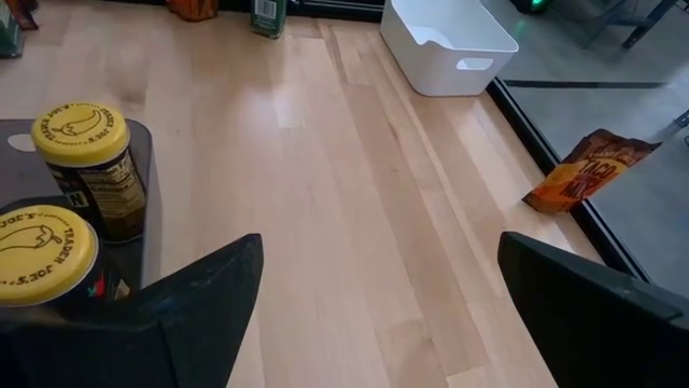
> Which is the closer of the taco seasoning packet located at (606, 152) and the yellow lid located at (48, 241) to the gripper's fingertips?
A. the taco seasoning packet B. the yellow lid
B
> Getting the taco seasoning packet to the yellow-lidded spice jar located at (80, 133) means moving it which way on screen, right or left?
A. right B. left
B
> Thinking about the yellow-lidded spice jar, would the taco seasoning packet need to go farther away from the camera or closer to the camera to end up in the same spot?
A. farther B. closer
B
